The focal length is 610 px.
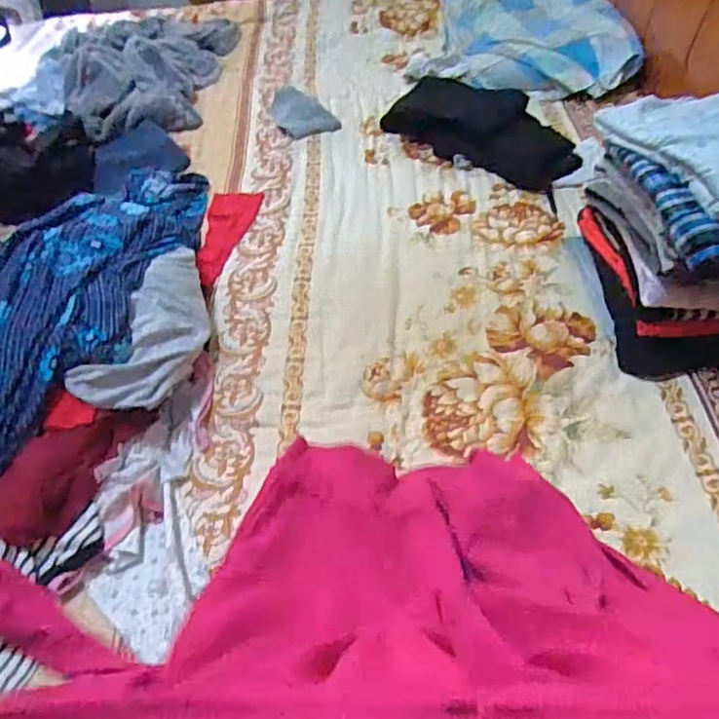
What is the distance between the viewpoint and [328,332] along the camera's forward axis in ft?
2.799

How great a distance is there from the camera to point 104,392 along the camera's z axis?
0.687 metres

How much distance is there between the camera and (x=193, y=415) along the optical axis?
770 millimetres

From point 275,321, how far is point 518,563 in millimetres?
472

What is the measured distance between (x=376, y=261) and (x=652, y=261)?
390mm

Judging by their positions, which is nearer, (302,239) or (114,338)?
(114,338)

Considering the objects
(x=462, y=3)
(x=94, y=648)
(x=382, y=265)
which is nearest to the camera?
(x=94, y=648)

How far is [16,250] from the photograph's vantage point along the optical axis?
769 mm

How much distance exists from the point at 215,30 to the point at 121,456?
4.069 feet

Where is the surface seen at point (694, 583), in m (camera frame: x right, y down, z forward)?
(0.326, 0.218, 0.593)

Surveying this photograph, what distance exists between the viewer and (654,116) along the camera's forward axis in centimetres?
72.6

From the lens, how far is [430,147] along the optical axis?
1.114m

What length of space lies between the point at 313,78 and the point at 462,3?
1.316 feet

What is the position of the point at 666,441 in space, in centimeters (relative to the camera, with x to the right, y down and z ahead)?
(35.4, 9.5, 70.2)

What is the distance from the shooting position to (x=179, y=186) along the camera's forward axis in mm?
1067

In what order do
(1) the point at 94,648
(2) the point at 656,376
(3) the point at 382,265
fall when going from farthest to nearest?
(3) the point at 382,265, (2) the point at 656,376, (1) the point at 94,648

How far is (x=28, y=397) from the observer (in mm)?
665

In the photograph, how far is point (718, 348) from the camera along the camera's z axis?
0.747 meters

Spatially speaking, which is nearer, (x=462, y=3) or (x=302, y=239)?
(x=302, y=239)

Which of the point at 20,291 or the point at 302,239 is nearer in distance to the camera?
the point at 20,291

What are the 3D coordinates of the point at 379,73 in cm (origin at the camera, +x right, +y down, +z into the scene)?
(4.3, -60.9, 129.8)

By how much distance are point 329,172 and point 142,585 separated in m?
0.741

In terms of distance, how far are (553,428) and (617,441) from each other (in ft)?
0.235
